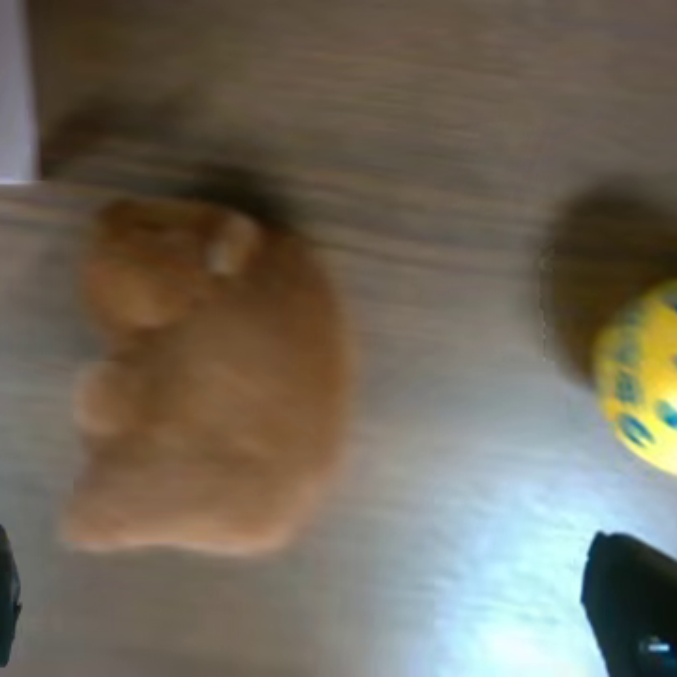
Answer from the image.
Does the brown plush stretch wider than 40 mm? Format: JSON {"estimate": true}
